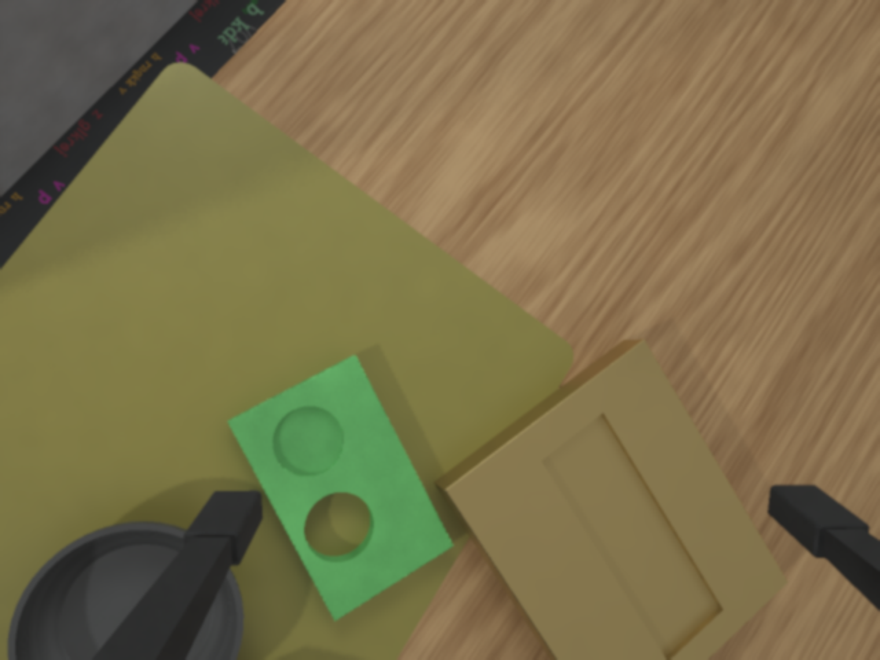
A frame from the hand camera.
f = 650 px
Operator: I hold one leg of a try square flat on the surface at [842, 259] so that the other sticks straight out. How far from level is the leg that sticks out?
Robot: 90 deg
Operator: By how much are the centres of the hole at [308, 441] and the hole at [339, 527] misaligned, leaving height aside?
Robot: 4.9 cm
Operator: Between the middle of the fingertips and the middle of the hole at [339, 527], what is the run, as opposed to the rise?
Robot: 6.1 cm
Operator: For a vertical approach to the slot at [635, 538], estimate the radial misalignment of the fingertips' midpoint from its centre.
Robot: 18.0 cm
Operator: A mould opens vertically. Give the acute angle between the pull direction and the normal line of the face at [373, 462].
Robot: 0 deg
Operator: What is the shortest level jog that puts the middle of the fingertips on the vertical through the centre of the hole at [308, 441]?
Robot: 3.0 cm
